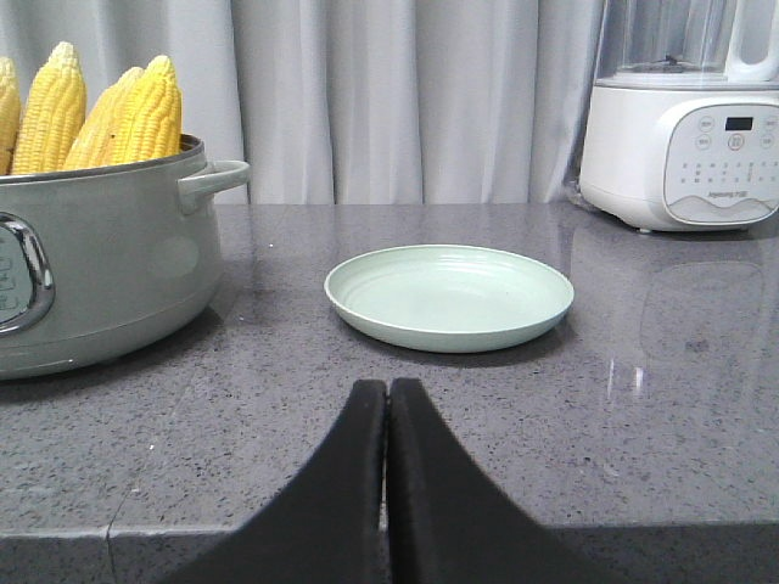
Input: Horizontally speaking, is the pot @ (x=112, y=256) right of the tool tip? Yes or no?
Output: no
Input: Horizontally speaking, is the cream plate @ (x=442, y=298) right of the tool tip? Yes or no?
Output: yes
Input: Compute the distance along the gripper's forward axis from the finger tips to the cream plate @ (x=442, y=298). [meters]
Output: approx. 0.371 m
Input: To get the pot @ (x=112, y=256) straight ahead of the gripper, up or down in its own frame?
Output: down
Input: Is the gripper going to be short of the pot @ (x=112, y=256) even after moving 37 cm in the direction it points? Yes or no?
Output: no
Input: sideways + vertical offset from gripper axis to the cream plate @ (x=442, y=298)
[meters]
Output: 0.049 m to the right, 0.133 m down
